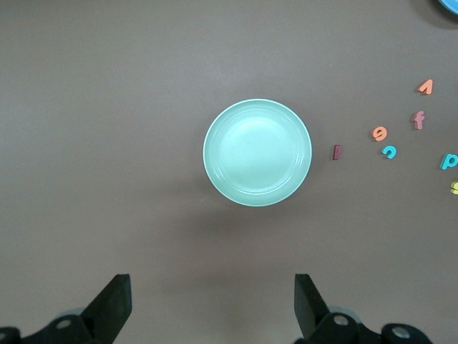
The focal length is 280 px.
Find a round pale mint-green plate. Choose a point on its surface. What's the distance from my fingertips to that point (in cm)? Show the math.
Where the fingertips would meet: pixel (213, 280), depth: about 16.4 cm
Round pale mint-green plate: pixel (258, 143), depth: about 52.1 cm
Ahead = object depth - fingertip depth = 52.1 - 16.4 = 35.7 cm
Right of the fingertips: about 6.2 cm
Down from the fingertips: about -12.1 cm
Straight-line distance = sqrt(ahead^2 + right^2 + down^2) = sqrt(35.7^2 + 6.2^2 + (-12.1)^2) = 38.2 cm
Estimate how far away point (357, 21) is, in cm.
48.3
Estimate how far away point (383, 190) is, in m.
0.543
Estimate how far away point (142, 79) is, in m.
0.505
